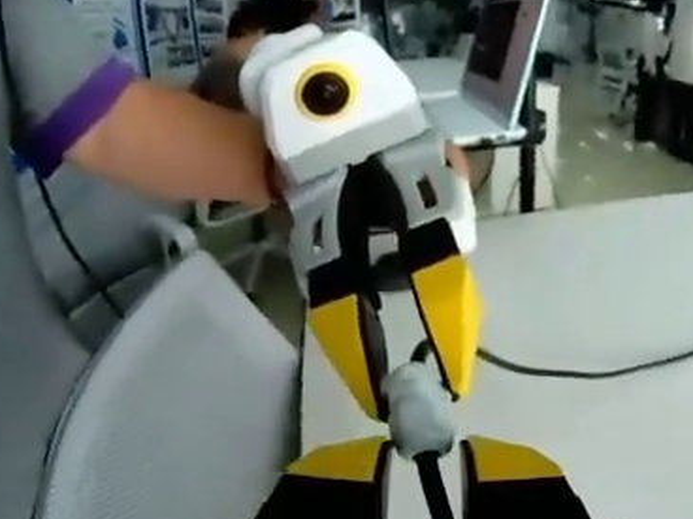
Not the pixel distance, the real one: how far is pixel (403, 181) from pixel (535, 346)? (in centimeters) Close to 29.9 cm.
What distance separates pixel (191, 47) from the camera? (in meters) It's roughly 2.599 m from the lens.
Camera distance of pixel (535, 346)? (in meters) Pixel (535, 346) sits about 0.383 m away.
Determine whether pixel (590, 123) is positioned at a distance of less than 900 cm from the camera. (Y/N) Y
